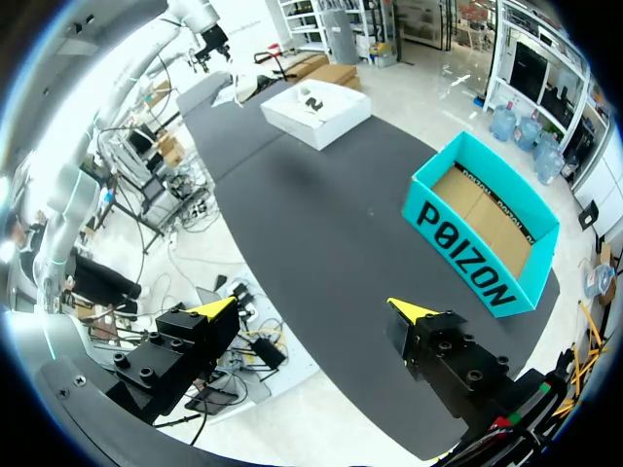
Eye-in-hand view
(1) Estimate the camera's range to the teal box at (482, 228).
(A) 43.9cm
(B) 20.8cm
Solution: (A)
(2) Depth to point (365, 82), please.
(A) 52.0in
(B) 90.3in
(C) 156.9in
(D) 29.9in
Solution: (B)
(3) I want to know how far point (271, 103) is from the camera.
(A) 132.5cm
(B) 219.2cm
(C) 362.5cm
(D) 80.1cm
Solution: (D)
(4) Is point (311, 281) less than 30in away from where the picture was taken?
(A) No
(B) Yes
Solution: (B)
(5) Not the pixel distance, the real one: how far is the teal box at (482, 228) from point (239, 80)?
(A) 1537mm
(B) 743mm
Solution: (B)
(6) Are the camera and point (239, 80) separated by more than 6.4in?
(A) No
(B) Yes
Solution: (B)
